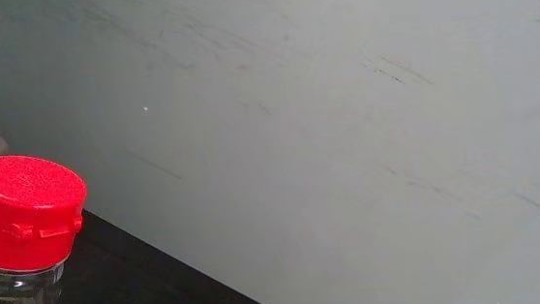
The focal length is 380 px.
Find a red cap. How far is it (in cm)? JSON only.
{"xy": [23, 207], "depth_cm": 10.6}
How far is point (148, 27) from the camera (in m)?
0.616
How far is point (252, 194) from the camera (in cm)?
66.8
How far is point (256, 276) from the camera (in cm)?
71.7
